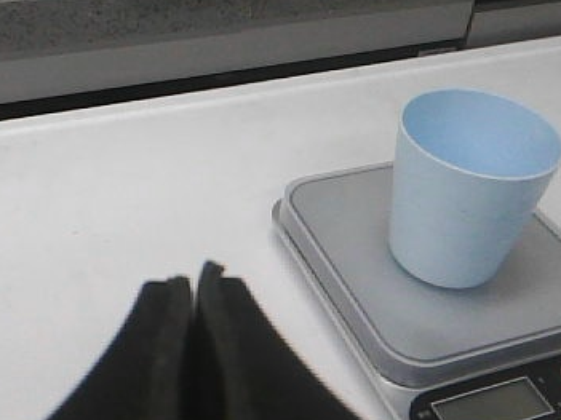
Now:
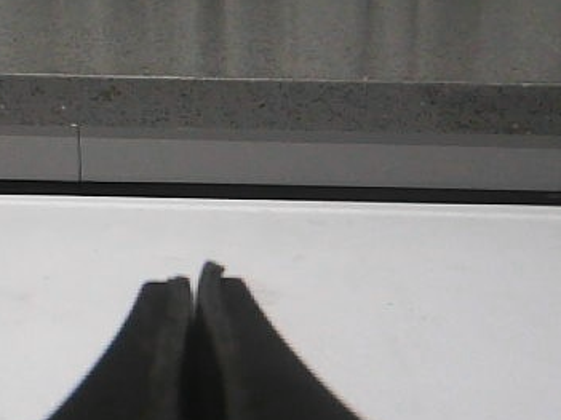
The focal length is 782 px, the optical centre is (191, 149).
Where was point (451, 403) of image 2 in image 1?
hidden
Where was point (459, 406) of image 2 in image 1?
hidden
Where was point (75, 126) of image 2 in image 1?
out of view
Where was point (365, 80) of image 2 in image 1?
out of view
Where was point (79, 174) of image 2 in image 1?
out of view
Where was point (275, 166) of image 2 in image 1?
out of view
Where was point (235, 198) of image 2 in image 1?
out of view
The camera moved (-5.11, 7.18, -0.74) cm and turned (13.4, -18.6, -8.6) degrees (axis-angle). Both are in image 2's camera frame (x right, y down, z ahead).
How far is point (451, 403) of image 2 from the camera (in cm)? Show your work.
Same point in image 1: hidden, so can't triangulate
Estimated depth ≈ 38.9 cm
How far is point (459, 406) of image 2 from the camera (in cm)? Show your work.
Same point in image 1: hidden, so can't triangulate
Estimated depth ≈ 38.7 cm
